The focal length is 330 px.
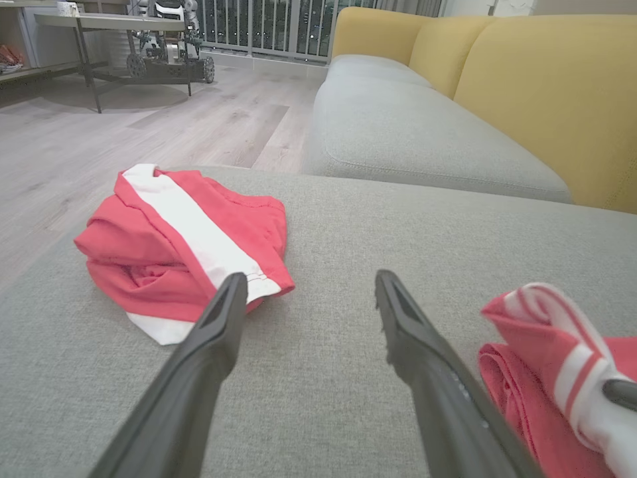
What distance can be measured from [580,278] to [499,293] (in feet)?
0.33

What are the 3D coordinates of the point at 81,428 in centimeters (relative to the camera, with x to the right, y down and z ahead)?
(-13.1, 10.6, 17.3)

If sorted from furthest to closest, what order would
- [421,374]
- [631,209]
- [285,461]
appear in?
1. [631,209]
2. [285,461]
3. [421,374]

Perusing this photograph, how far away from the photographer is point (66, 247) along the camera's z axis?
0.31m

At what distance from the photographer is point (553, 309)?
0.18 metres

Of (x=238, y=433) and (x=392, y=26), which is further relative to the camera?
(x=392, y=26)

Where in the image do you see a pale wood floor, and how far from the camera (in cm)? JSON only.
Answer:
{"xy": [18, 164], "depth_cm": 118.1}

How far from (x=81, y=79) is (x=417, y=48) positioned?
2521 mm

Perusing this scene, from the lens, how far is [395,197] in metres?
0.43

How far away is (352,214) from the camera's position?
1.236 feet

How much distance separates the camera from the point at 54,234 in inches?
34.96

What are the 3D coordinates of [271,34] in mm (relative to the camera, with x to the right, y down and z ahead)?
(-515, -2217, 3407)

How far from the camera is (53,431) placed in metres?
0.17

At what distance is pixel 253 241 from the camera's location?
251 mm

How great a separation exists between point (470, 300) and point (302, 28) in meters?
3.85

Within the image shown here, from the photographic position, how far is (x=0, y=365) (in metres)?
0.20

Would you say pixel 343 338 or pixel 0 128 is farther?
pixel 0 128

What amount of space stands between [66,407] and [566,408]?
278mm
